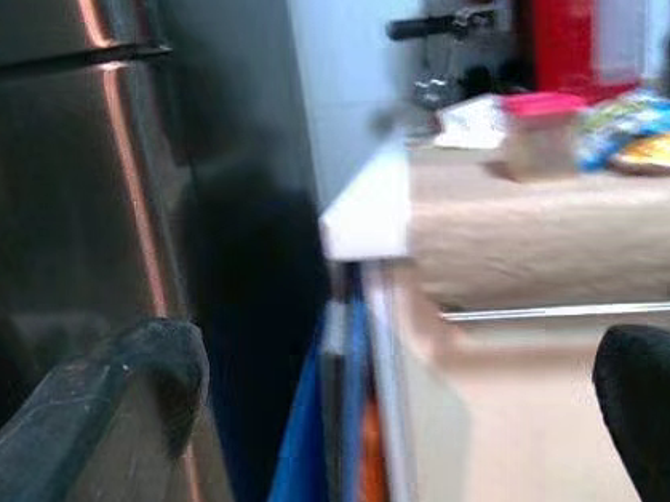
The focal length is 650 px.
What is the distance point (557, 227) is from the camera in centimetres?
51.2

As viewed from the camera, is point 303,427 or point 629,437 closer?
point 629,437

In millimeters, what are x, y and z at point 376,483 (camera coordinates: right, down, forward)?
(40, 227, 624)

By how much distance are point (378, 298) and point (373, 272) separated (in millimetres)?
26

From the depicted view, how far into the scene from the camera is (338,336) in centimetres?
52.5

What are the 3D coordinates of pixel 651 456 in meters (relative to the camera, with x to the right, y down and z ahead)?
(0.043, 0.028, 0.085)

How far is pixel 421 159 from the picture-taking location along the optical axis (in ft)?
2.532

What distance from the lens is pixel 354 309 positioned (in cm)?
56.4

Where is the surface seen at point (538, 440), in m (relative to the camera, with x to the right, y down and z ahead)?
(0.190, 0.177, 0.598)

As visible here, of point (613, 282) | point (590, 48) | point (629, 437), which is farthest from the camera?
point (590, 48)

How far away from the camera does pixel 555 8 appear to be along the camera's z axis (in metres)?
0.791

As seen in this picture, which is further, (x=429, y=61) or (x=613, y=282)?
(x=429, y=61)

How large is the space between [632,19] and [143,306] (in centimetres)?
69.3

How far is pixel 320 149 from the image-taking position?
3.582 ft

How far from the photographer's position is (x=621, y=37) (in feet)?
2.684

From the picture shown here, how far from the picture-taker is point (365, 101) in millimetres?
1054

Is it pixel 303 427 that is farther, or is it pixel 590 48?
pixel 590 48

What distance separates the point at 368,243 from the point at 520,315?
0.466 feet

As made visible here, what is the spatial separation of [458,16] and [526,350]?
0.479 metres

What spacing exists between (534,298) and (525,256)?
0.040 metres

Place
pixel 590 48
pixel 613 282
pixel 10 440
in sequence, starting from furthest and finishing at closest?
pixel 590 48 → pixel 613 282 → pixel 10 440

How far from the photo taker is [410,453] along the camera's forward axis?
24.58 inches

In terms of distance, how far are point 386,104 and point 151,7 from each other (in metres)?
0.554
